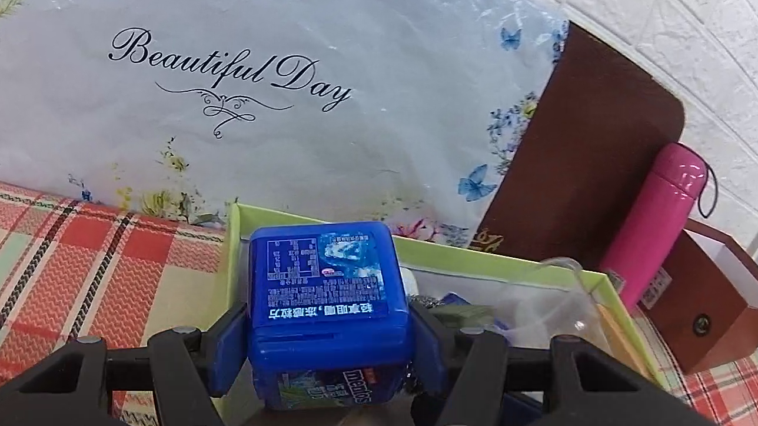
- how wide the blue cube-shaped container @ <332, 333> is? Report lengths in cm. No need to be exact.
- About 5 centimetres
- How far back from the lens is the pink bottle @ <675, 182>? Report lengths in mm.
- About 332 millimetres
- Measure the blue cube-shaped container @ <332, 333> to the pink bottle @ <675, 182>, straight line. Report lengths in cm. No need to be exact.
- About 40 centimetres
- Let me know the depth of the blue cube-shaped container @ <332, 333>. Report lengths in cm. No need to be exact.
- About 13 centimetres
